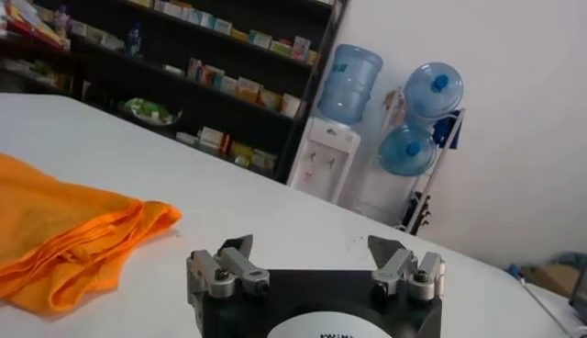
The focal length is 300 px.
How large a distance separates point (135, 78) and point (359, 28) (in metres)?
1.587

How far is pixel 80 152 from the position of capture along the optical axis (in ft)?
1.744

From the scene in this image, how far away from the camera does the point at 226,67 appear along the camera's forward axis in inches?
78.98

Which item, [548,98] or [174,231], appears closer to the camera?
[174,231]

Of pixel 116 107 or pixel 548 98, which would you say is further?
pixel 116 107

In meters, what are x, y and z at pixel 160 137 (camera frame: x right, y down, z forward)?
(-0.344, -0.083, 0.751)

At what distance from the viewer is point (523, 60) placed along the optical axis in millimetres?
1674

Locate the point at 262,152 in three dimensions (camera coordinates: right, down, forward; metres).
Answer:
(-0.225, -0.120, 1.983)

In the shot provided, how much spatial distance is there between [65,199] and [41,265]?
0.125 metres

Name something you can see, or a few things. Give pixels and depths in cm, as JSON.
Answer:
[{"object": "T-shirt", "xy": [65, 234], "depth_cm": 28.7}]

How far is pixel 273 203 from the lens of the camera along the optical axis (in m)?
0.604

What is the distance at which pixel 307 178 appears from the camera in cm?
170.9

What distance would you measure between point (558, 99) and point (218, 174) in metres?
1.993

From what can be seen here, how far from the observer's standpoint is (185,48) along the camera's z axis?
2.031 meters

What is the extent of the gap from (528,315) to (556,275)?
1732 mm

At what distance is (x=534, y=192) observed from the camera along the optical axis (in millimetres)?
1830

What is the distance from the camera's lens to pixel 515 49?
1669 millimetres

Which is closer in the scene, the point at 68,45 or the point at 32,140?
the point at 32,140
